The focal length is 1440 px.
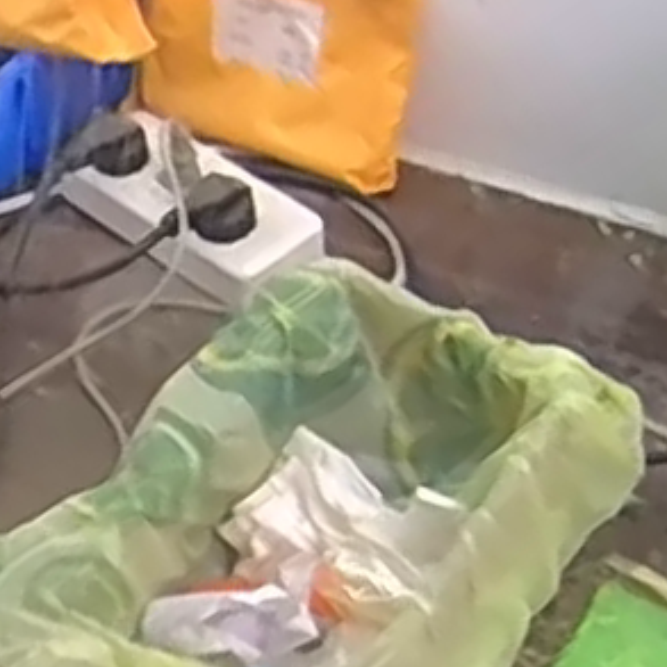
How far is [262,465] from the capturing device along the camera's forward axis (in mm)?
611

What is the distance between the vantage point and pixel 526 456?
587 mm

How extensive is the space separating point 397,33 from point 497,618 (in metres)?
0.376

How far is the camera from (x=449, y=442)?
0.669m

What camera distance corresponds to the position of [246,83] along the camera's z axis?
0.885 meters

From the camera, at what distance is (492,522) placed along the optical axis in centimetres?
56.8

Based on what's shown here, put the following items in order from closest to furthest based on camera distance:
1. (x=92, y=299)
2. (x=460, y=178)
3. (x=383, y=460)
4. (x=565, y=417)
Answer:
(x=565, y=417) → (x=383, y=460) → (x=92, y=299) → (x=460, y=178)

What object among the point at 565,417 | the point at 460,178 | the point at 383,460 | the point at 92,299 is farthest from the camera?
the point at 460,178

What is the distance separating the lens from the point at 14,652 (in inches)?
20.13

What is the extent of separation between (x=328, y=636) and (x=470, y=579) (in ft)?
0.251

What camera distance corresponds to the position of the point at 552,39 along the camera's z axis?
0.835 meters

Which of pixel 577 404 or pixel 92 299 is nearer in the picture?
pixel 577 404

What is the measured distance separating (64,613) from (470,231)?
418 millimetres

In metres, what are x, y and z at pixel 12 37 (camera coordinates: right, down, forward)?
(-0.179, -0.165, 0.841)

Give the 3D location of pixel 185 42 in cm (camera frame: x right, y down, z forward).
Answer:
(-8.8, -17.4, 89.4)

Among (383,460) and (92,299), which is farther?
(92,299)

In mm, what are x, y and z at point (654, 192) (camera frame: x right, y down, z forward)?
(191, -84, 857)

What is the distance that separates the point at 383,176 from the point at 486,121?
7.3 cm

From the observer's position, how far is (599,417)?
62.3 centimetres

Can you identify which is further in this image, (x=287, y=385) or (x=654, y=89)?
(x=654, y=89)

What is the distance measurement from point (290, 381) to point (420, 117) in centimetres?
32.5

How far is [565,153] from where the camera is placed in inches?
34.38

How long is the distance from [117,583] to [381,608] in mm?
107
